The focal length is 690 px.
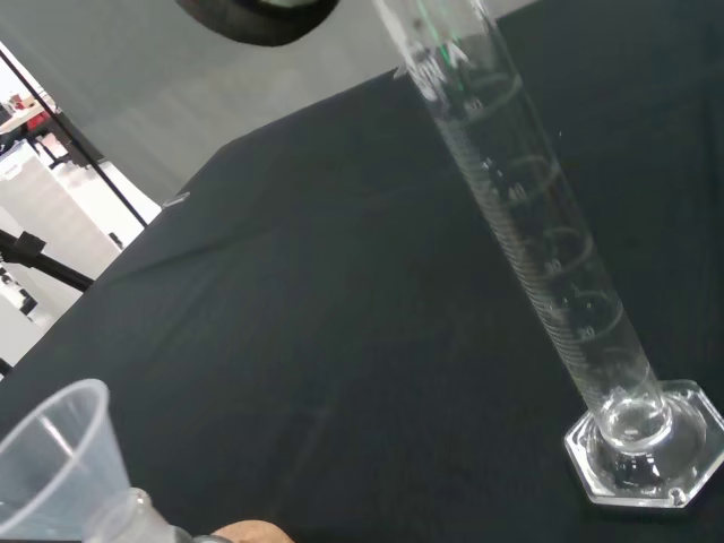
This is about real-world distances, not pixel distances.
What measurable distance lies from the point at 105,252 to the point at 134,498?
2.94 metres

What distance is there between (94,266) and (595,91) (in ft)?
8.94

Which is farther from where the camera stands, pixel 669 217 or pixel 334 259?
pixel 334 259

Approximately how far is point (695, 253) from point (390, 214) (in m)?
0.26

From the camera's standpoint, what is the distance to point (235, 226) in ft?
2.42

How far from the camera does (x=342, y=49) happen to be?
145.7 cm

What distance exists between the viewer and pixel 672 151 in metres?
0.42

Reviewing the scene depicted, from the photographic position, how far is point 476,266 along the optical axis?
434 mm

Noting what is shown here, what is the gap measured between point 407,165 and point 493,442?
35.4 centimetres

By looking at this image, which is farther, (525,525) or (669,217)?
(669,217)

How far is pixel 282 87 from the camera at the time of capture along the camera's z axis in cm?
164.1

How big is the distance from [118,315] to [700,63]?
0.57 metres

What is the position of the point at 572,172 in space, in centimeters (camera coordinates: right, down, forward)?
(13.9, -6.7, 46.4)

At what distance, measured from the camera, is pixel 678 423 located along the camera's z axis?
259mm

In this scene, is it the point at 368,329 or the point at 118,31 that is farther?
the point at 118,31

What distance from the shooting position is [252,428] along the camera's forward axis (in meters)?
0.42

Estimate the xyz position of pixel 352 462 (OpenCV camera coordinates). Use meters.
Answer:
(-0.007, 0.097, 0.353)

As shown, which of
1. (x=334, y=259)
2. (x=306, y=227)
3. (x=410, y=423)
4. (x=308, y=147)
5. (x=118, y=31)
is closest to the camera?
(x=410, y=423)

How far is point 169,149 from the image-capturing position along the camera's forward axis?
2.06 m

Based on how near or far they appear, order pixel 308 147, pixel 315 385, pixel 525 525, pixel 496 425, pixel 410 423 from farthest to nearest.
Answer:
pixel 308 147, pixel 315 385, pixel 410 423, pixel 496 425, pixel 525 525

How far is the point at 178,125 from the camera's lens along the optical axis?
1.95 m

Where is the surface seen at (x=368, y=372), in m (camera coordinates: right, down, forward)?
(0.002, 0.059, 0.406)

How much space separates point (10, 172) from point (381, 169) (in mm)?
2475
